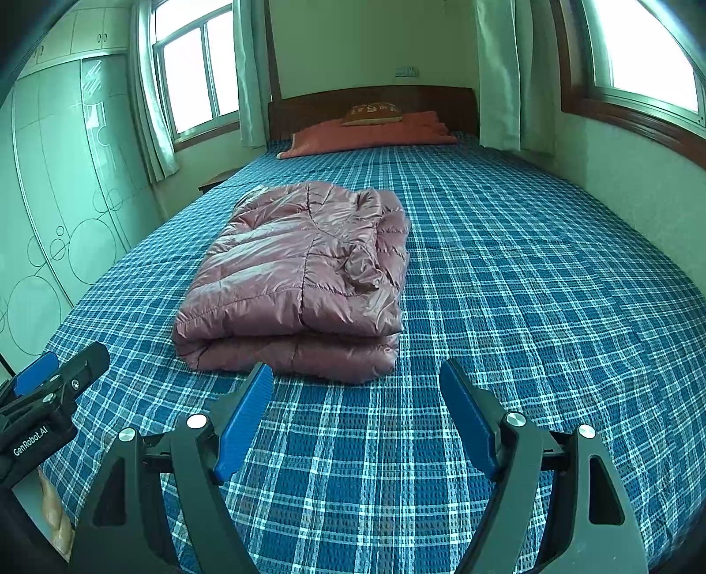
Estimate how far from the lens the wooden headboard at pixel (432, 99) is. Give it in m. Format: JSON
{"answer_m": 1.51}
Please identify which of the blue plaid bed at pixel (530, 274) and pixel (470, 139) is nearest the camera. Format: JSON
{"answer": "blue plaid bed at pixel (530, 274)"}
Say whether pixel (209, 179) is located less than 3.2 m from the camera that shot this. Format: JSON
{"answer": true}
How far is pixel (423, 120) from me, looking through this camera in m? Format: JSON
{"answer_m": 1.39}
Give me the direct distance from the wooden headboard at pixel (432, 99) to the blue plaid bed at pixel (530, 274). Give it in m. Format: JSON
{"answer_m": 1.83}
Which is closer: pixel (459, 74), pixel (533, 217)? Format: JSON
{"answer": "pixel (533, 217)"}
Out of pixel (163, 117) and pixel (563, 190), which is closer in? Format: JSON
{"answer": "pixel (563, 190)"}
